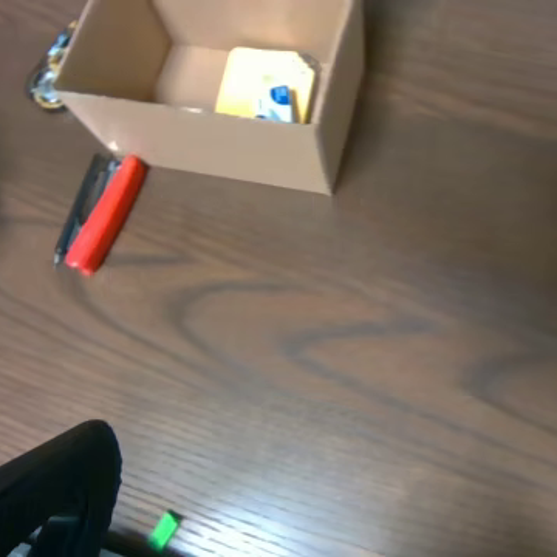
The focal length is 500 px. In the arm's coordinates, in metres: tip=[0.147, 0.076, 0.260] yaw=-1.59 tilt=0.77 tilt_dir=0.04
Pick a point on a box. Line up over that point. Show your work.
Box: pixel (146, 56)
Going straight down, the gripper lands at: (379, 456)
Offset right in the picture ≈ -0.199 m
Offset up in the picture ≈ 0.326 m
Picture right, in the arm's axes = (cos(yaw), sin(yaw)) = (cos(-1.59), sin(-1.59)) = (-0.019, -1.000)
Picture up, in the arm's axes = (-sin(yaw), cos(yaw)) = (1.000, -0.019)
Move = offset right × picture right + offset up × picture up = -0.199 × (-0.019, -1.000) + 0.326 × (1.000, -0.019) = (0.330, 0.193) m
Target = tip + move = (0.147, 0.076) + (0.330, 0.193) = (0.477, 0.269) m
Length of the move = √(0.330² + 0.193²) = 0.382 m
Lined up before the move (within 0.02 m)? 0.382 ≥ 0.02, so no
